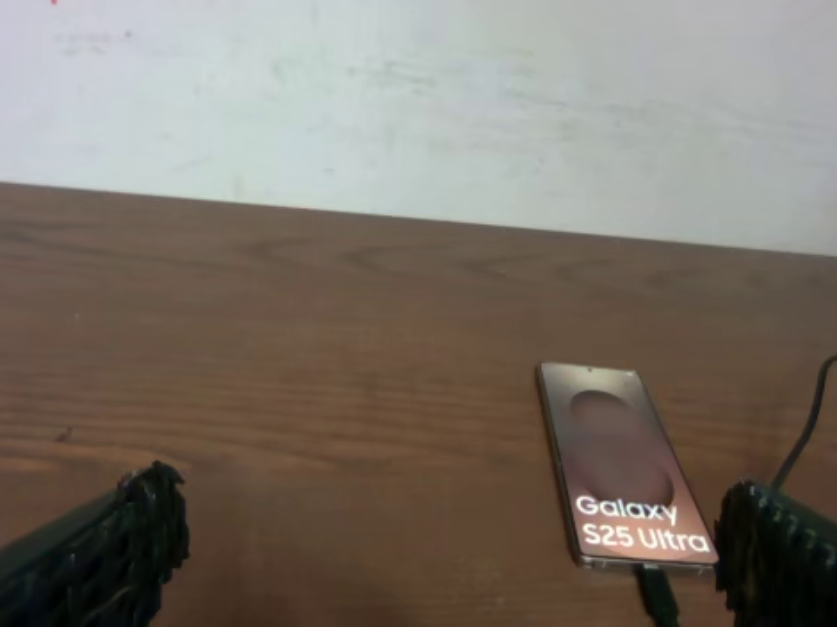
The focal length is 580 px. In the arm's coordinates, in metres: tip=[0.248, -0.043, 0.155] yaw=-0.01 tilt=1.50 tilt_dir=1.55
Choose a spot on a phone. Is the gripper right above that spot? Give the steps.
Phone: pixel (636, 522)
Spot straight below the gripper: below the picture
Error right in the picture ≈ 0.127 m
Error up in the picture ≈ 0.141 m
Picture right, in the arm's axes = (cos(yaw), sin(yaw)) = (cos(-0.01), sin(-0.01)) = (1.000, -0.010)
Picture up, in the arm's axes = (-sin(yaw), cos(yaw)) = (0.010, 1.000)
Move = error right × picture right + error up × picture up = 0.127 × (1.000, -0.010) + 0.141 × (0.010, 1.000) = (0.128, 0.140) m
Target = tip + move = (0.248, -0.043) + (0.128, 0.140) = (0.376, 0.097) m
Distance to move = √(0.128² + 0.140²) = 0.190 m
Lined up (within 0.02 m)? 0.190 ≥ 0.02, so no
